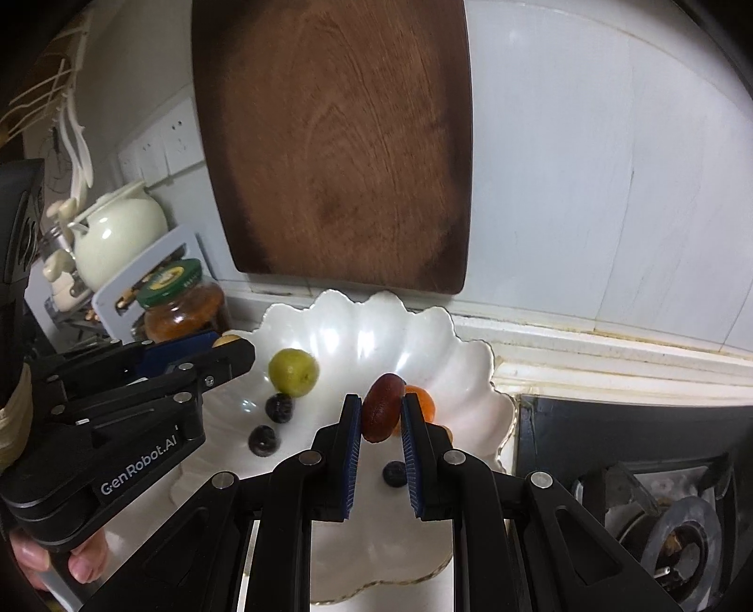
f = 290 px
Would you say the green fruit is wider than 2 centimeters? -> Yes.
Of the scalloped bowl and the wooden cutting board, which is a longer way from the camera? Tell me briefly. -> It's the scalloped bowl.
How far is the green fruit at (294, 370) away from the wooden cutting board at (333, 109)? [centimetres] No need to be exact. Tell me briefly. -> Around 23 centimeters, point to point.
